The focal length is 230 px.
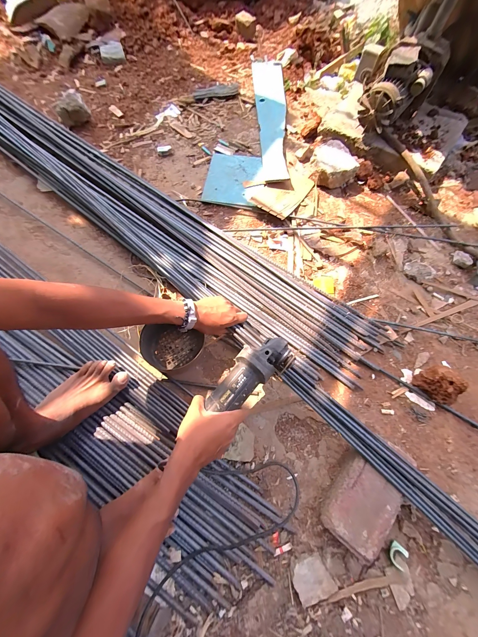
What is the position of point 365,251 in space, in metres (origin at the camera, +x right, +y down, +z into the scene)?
(0.371, -0.197, 0.676)

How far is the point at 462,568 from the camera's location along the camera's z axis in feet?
1.414

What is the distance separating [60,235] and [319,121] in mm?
927

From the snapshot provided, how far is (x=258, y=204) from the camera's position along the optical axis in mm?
710

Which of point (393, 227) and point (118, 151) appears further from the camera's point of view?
point (118, 151)

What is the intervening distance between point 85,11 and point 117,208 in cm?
107.7

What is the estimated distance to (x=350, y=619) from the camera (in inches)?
16.44

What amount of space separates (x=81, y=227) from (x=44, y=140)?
356mm

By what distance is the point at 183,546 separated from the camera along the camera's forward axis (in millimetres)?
446

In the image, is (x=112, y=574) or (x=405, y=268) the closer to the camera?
(x=112, y=574)

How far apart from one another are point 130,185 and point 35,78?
76.9cm

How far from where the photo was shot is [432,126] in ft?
2.497

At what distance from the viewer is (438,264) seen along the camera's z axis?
654 millimetres

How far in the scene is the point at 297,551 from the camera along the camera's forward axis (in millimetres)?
450

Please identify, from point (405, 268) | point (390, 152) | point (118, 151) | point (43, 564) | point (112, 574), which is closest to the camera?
point (43, 564)

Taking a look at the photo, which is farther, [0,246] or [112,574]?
[0,246]

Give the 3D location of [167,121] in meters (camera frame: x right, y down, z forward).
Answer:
(-0.278, -0.771, 0.890)

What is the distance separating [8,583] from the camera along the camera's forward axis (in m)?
0.120

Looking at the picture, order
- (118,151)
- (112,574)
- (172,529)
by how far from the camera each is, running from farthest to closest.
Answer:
1. (118,151)
2. (172,529)
3. (112,574)

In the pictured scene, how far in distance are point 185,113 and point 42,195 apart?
606 mm

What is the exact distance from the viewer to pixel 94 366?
1.702ft

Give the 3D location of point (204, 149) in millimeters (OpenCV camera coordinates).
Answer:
(-127, -630, 848)

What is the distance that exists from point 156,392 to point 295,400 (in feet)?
1.033
